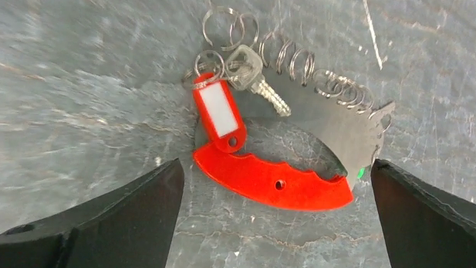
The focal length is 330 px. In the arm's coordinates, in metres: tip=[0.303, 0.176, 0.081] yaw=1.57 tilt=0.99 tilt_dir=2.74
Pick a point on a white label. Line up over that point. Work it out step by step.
White label: pixel (217, 117)
Where the gripper would land: (225, 155)
Error right in the image: about -0.006 m
Error up in the image: about 0.023 m
Image right, in the arm's axes = (cos(yaw), sin(yaw)) = (cos(1.57), sin(1.57)) = (0.001, 1.000)
Image up, in the arm's axes = (-sin(yaw), cos(yaw)) = (-1.000, 0.001)
Move = error right * image right + error up * image up = -0.006 * (0.001, 1.000) + 0.023 * (-1.000, 0.001) = (-0.023, -0.006) m
Target = tip + move = (0.303, 0.176) + (-0.023, -0.006) = (0.280, 0.170) m
Distance to move = sqrt((-0.023)^2 + (-0.006)^2) = 0.024 m
Lined up already (within 0.02 m)? 0.024 >= 0.02, so no
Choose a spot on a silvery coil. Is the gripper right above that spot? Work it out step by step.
Silvery coil: pixel (306, 70)
Where the gripper would land: (225, 155)
Error right in the image: about 0.061 m
Error up in the image: about 0.057 m
Image right, in the arm's axes = (cos(yaw), sin(yaw)) = (cos(1.57), sin(1.57)) = (0.001, 1.000)
Image up, in the arm's axes = (-sin(yaw), cos(yaw)) = (-1.000, 0.001)
Move = error right * image right + error up * image up = 0.061 * (0.001, 1.000) + 0.057 * (-1.000, 0.001) = (-0.057, 0.061) m
Target = tip + move = (0.303, 0.176) + (-0.057, 0.061) = (0.246, 0.237) m
Distance to move = sqrt((-0.057)^2 + 0.061^2) = 0.083 m
Lined up (within 0.02 m)? 0.083 >= 0.02, so no
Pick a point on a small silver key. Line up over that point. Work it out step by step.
Small silver key: pixel (252, 80)
Where the gripper would land: (225, 155)
Error right in the image: about 0.019 m
Error up in the image: about 0.047 m
Image right, in the arm's axes = (cos(yaw), sin(yaw)) = (cos(1.57), sin(1.57)) = (0.001, 1.000)
Image up, in the arm's axes = (-sin(yaw), cos(yaw)) = (-1.000, 0.001)
Move = error right * image right + error up * image up = 0.019 * (0.001, 1.000) + 0.047 * (-1.000, 0.001) = (-0.047, 0.019) m
Target = tip + move = (0.303, 0.176) + (-0.047, 0.019) = (0.256, 0.195) m
Distance to move = sqrt((-0.047)^2 + 0.019^2) = 0.051 m
Lined up already (within 0.02 m)? 0.051 >= 0.02, so no
